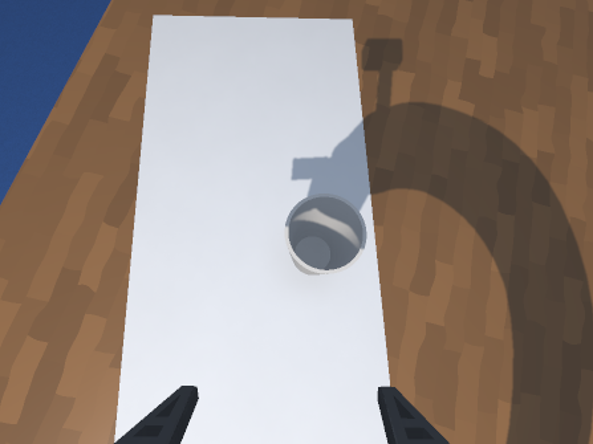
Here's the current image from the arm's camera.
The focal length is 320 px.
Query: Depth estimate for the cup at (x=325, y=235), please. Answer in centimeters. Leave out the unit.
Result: 36
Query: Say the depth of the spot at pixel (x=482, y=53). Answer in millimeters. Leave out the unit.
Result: 458
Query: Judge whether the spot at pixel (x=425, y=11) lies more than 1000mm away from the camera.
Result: No
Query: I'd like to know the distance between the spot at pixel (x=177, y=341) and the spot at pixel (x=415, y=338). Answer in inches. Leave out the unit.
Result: 10
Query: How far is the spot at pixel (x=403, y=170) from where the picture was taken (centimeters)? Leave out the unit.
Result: 40
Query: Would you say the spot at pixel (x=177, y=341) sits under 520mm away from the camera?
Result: Yes
